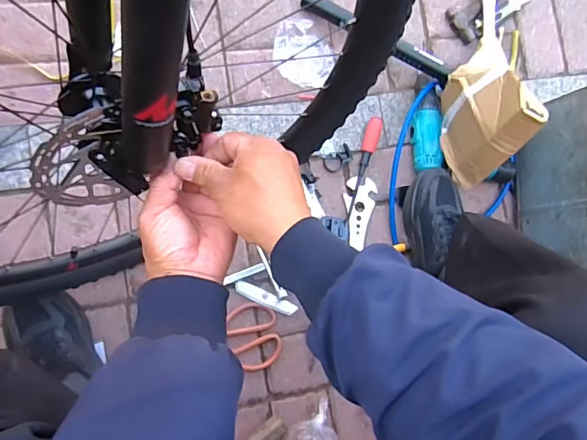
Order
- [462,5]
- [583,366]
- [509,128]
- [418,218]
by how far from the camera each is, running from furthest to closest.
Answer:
1. [462,5]
2. [418,218]
3. [509,128]
4. [583,366]

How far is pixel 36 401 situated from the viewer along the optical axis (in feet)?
1.386

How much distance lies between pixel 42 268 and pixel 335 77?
0.455 m

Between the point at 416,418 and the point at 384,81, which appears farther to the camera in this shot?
the point at 384,81

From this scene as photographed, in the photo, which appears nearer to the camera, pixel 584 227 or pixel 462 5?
pixel 584 227

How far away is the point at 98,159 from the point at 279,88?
487mm

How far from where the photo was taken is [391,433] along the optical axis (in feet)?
1.102

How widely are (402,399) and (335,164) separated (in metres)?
0.556

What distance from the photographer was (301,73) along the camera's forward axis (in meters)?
0.805

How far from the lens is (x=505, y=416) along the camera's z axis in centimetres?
28.3

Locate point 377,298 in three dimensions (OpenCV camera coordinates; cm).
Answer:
(6.1, 5.6, 33.4)

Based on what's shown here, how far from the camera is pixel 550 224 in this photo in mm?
788

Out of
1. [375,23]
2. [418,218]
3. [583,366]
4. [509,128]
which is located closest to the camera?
[583,366]

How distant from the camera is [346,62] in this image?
1.825ft

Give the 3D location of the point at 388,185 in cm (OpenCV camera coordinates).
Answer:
(17.1, -6.3, 83.3)

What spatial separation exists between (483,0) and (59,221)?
853mm

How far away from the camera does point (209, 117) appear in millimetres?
415

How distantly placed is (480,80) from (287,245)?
1.717 feet

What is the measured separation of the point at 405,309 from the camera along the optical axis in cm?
33.4

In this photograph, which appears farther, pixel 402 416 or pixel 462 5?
pixel 462 5

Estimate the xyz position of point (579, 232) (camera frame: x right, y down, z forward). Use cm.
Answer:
(45.3, 2.0, 73.4)

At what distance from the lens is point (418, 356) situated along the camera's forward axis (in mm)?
319

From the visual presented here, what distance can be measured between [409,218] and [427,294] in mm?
485
